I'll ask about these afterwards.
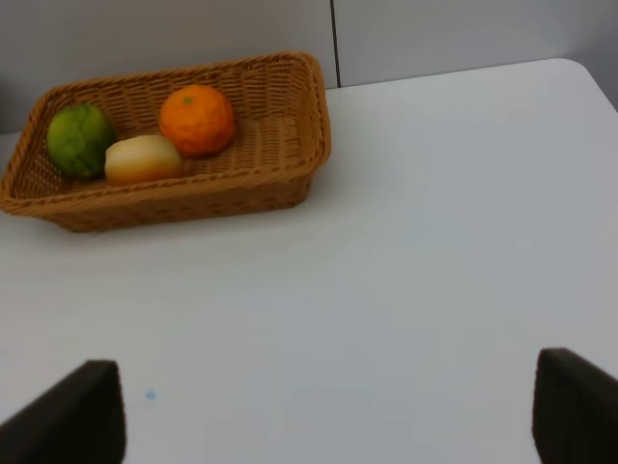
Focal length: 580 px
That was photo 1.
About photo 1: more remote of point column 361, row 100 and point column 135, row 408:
point column 361, row 100
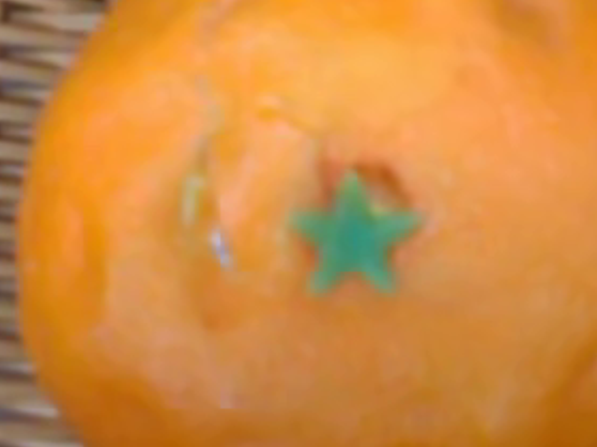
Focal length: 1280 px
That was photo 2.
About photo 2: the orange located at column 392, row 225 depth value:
0.110 m
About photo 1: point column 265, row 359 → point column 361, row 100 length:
0.346 m
